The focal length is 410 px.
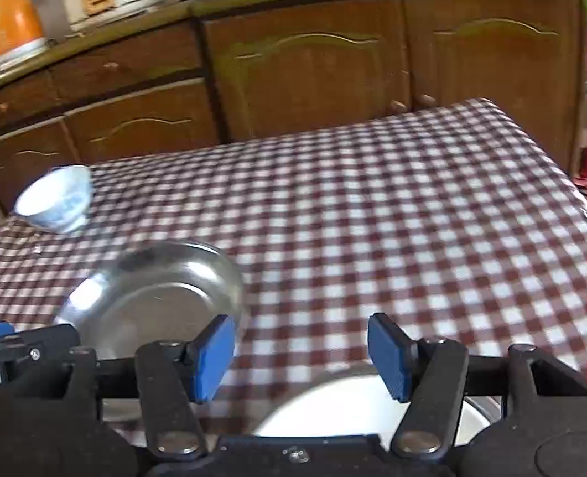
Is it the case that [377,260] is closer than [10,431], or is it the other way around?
[10,431]

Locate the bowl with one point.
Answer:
(56,196)

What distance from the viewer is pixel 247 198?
537mm

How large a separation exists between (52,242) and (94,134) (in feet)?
1.36

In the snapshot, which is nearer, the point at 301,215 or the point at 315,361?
the point at 315,361

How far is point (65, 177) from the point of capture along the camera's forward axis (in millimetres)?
584

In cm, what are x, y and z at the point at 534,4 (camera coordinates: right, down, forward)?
(45.2, -43.5, 58.4)

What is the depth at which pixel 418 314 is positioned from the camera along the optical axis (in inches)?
13.37

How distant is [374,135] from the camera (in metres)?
0.62

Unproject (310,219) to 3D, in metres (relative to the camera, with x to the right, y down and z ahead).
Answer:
(0.019, -0.021, 0.479)

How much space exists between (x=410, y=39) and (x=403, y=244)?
459 mm

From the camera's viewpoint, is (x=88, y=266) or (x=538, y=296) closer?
(x=538, y=296)

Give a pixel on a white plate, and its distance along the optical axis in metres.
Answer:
(341, 405), 0.238 metres

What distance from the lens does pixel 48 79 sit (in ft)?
2.56

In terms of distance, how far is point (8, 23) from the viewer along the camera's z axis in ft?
2.61

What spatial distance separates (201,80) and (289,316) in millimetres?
591

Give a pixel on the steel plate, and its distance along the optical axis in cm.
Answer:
[152, 295], 41.4 cm

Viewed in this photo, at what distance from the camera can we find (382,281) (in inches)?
14.94

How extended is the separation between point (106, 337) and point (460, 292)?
1.122 ft

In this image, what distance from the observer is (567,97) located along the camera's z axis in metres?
0.68
